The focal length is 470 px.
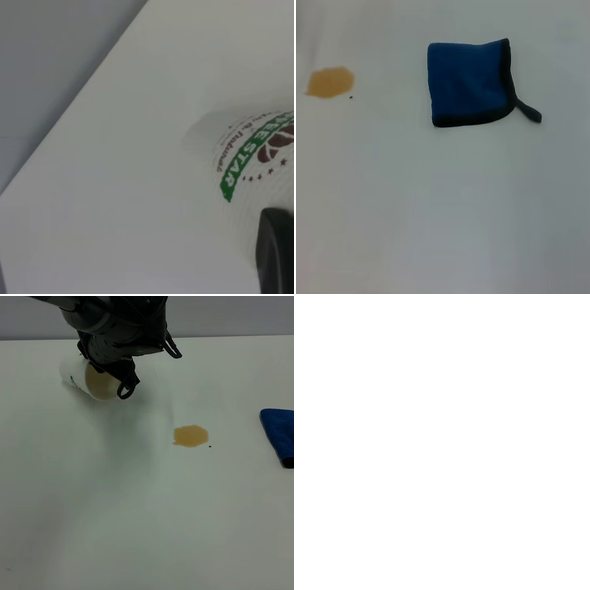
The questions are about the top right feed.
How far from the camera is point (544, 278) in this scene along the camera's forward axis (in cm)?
46.0

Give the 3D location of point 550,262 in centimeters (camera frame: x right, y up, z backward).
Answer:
(10.6, -11.4, -46.7)

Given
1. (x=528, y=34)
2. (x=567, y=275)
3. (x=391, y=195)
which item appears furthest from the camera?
(x=528, y=34)

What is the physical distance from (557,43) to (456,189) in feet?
0.797

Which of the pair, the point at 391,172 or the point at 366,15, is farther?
the point at 366,15

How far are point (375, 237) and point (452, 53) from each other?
251 millimetres

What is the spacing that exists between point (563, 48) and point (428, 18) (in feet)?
0.625

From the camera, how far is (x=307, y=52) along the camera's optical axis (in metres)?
0.649

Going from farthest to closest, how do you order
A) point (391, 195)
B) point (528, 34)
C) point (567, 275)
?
point (528, 34), point (391, 195), point (567, 275)

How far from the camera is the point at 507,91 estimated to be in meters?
0.569

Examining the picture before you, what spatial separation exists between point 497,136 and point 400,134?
114 millimetres

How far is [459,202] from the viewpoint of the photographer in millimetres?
513

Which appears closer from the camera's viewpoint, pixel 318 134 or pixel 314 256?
pixel 314 256

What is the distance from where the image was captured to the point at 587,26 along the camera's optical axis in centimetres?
61.9

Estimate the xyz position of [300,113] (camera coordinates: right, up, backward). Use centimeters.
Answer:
(-17.4, 4.1, -59.8)

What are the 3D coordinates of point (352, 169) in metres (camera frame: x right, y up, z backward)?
(-0.102, -0.025, -0.550)

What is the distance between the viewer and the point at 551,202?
1.638 ft

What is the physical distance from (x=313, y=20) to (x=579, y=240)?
1.523 feet

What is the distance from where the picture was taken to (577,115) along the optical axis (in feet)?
1.805

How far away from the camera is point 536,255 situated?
0.473 metres

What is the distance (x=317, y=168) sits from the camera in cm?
55.6

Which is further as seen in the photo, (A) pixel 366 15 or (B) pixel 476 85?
(A) pixel 366 15

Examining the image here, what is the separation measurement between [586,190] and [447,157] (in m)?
0.158
